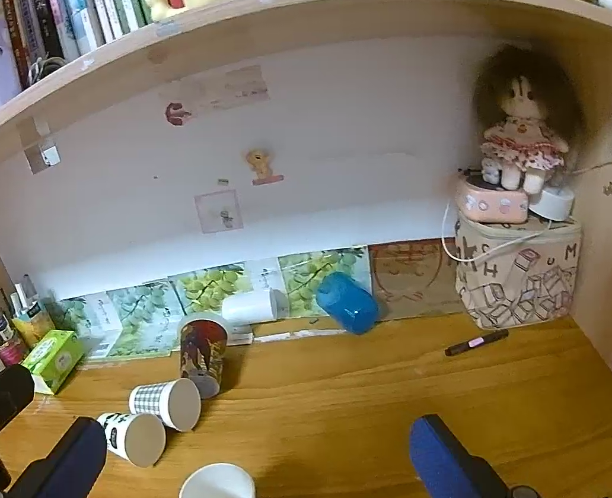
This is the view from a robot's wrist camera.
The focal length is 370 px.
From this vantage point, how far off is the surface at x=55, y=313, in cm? 67.6 cm.
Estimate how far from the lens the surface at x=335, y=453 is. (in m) 0.367 m.
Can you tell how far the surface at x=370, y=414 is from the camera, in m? 0.411 m.
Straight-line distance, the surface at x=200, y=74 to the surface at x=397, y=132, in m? 0.308 m.
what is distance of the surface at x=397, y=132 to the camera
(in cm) 53.4 cm.
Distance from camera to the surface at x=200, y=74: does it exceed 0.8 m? No.
